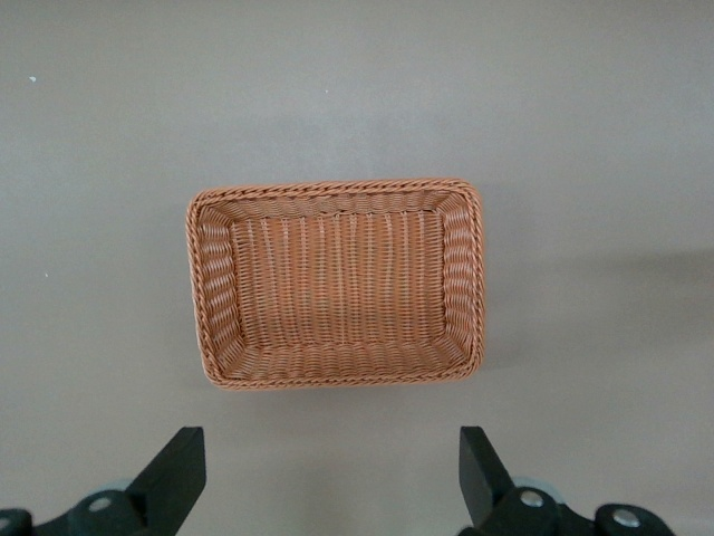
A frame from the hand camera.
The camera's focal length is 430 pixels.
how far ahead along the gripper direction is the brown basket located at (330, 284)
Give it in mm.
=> Close to 406 mm.
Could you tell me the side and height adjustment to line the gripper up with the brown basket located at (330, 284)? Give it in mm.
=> Shift 29 mm to the left and 12 mm up.
